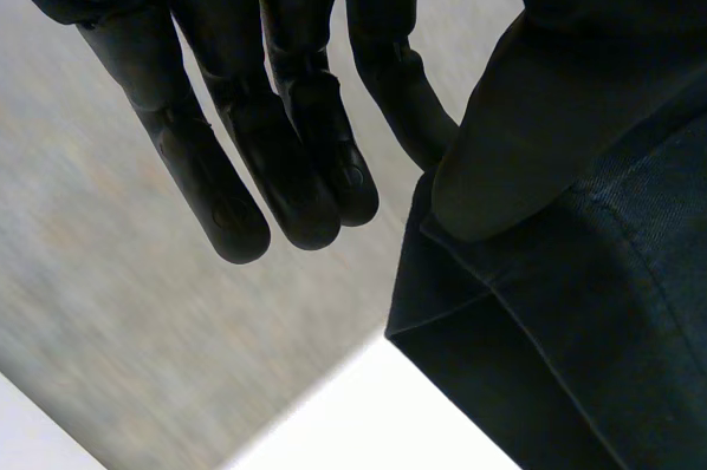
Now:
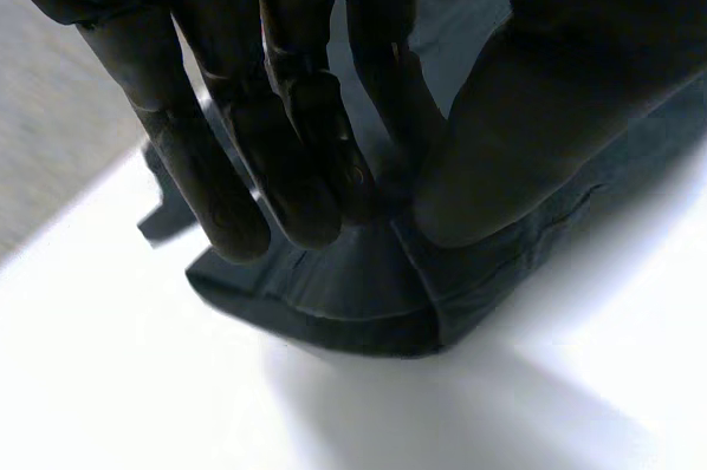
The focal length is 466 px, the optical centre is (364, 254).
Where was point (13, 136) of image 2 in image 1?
[290, 316]
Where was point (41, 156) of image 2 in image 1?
[306, 331]
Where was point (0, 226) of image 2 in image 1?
[270, 387]
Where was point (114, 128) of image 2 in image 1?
[359, 307]
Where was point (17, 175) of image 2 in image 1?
[288, 347]
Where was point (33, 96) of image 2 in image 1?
[308, 285]
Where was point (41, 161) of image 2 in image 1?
[306, 335]
